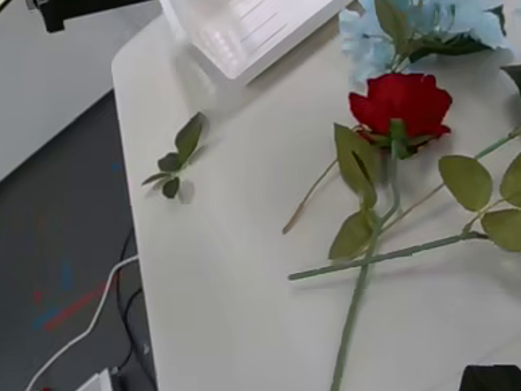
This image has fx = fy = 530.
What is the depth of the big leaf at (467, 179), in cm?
37.4
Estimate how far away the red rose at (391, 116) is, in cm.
48.9
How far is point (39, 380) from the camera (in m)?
1.798
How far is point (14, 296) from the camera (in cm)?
222.6
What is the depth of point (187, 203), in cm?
67.9
